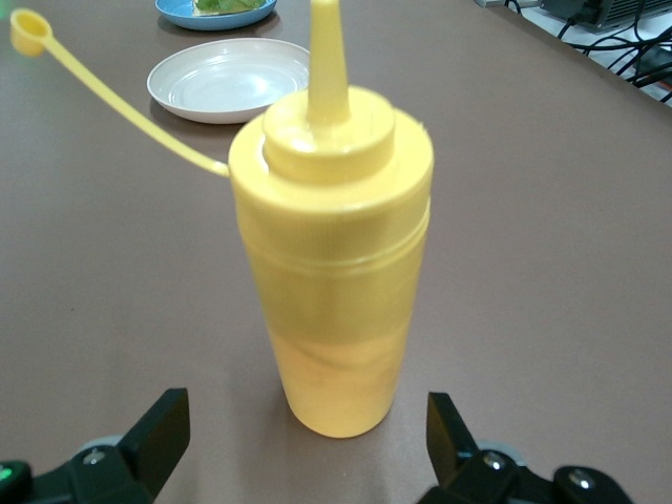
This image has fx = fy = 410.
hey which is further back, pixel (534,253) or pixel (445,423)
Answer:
pixel (534,253)
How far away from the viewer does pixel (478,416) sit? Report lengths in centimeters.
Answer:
roughly 22.5 cm
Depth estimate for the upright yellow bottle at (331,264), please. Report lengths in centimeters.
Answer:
roughly 11.3 cm
